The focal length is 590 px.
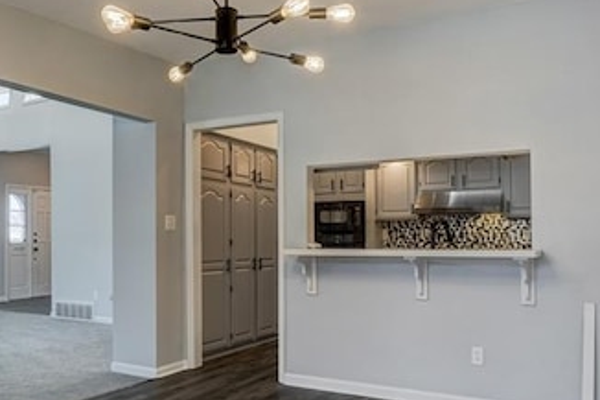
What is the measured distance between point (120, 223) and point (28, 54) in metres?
1.76

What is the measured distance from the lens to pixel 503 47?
4226 mm

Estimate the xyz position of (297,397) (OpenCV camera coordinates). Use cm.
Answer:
(-3, 153, 444)

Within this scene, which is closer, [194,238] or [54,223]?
[194,238]

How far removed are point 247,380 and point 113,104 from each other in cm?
255

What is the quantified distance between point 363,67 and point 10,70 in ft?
8.40

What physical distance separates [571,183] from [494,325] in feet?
3.47

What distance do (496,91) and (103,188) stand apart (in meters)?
6.34

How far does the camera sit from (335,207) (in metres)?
6.98

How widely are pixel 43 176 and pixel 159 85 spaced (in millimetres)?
7576

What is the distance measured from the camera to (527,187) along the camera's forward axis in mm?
6362

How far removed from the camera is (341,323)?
468 centimetres

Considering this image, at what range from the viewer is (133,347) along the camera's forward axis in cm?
507

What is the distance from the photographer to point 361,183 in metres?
7.06

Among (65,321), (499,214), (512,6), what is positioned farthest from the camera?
(65,321)

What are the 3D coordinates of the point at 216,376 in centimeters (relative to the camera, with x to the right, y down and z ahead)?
(-74, 156, 501)

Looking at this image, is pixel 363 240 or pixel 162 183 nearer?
pixel 162 183

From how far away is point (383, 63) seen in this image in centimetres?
462

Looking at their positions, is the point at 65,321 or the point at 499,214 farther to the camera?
the point at 65,321

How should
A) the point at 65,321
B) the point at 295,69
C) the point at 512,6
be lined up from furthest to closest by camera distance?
the point at 65,321 → the point at 295,69 → the point at 512,6

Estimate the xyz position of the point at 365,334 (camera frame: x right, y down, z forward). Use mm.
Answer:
(500, 1057, 4567)

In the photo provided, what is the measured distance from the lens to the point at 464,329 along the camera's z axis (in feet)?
13.8

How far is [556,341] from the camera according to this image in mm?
3940
